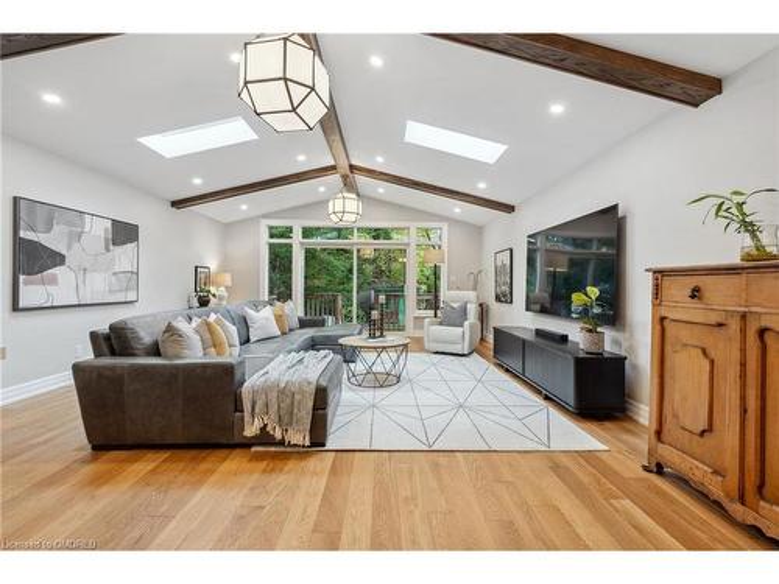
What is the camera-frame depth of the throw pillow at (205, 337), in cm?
326.5
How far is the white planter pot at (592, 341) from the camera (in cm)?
339.1
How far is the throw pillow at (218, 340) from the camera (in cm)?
334.7
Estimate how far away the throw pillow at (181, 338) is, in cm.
276.6
